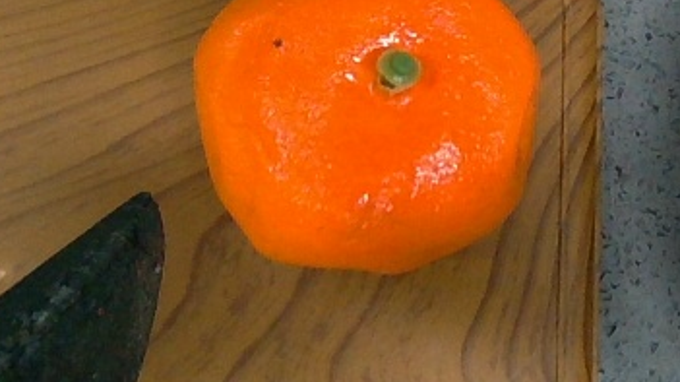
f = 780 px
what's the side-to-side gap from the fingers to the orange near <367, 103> 1.8 centimeters left.
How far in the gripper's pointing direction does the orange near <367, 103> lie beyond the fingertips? ~4.1 centimeters.
